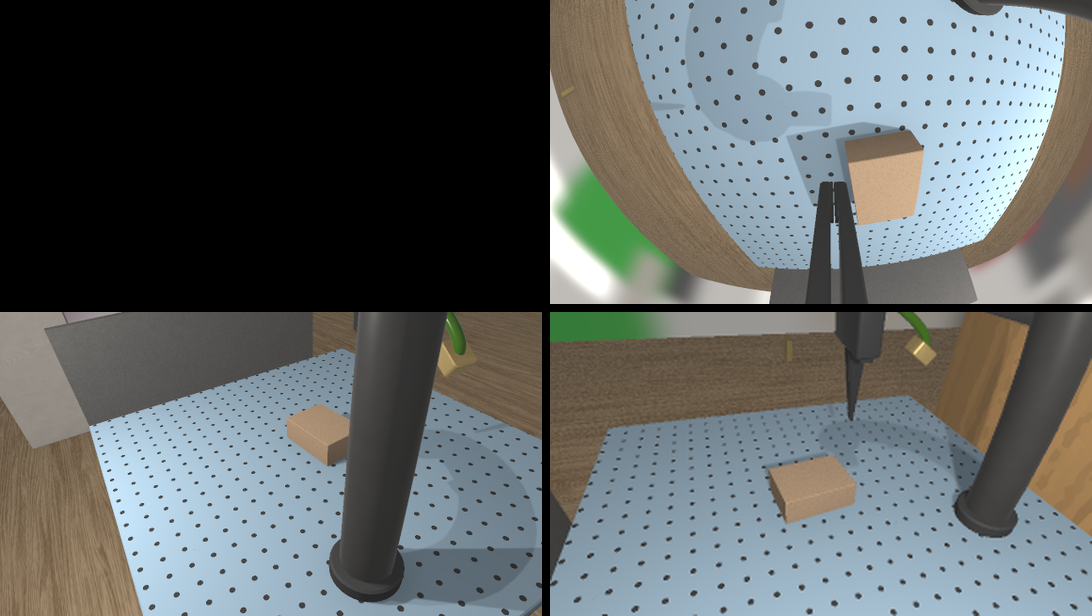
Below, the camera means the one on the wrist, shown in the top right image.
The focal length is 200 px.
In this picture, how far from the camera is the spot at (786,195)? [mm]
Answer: ~292 millimeters.
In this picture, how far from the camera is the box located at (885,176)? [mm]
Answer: ~205 millimeters.
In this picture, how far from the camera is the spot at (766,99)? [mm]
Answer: ~206 millimeters.
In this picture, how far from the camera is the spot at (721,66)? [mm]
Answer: ~182 millimeters.
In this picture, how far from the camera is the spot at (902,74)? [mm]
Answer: ~184 millimeters.
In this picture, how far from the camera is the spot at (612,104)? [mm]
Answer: ~1110 millimeters.
